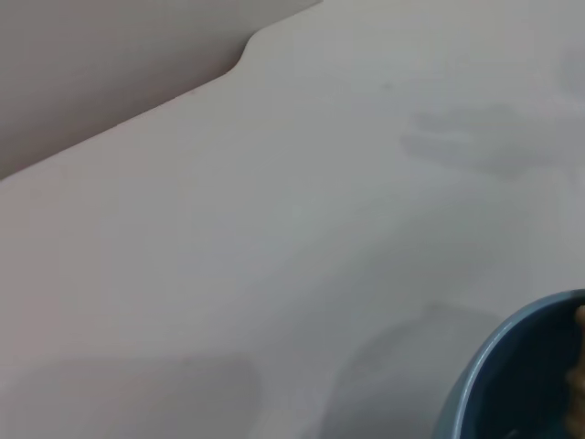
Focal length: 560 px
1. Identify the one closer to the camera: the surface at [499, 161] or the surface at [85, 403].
surface at [85, 403]
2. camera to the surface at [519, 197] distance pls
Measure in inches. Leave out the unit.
13.8
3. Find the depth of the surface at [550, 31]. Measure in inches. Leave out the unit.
18.9
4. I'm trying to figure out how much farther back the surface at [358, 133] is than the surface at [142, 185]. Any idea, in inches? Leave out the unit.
2.1
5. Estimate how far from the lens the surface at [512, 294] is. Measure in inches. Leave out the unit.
12.0
